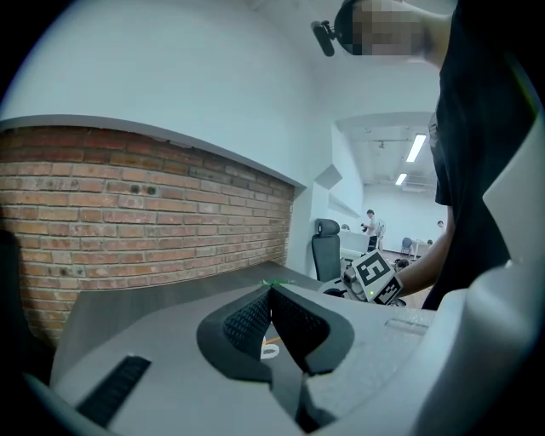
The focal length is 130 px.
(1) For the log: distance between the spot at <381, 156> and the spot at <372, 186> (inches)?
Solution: 74.1 inches
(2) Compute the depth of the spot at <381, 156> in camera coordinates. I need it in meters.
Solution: 2.738 meters
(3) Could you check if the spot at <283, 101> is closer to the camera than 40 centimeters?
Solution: No
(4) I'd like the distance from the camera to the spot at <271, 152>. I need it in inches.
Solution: 29.4 inches
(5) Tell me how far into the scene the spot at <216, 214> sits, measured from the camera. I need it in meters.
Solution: 0.674 meters
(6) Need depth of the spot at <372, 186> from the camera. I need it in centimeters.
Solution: 429.1 centimeters
